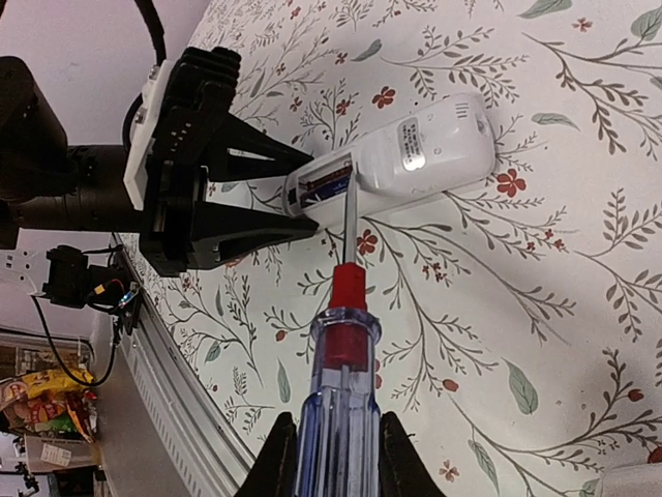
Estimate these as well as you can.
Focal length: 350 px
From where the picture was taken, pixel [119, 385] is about 48.2 cm away.
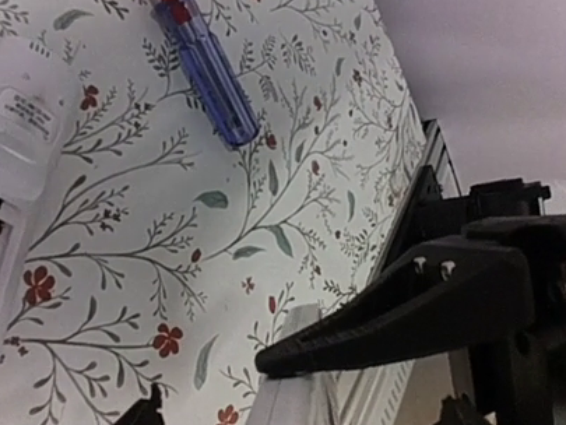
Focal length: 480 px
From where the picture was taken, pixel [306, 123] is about 36.2 cm away.
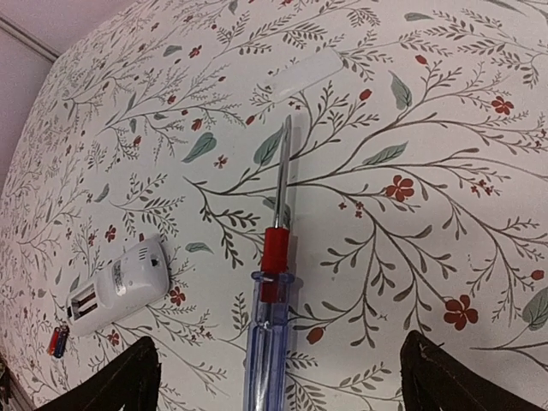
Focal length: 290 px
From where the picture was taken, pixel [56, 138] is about 37.7 cm away.
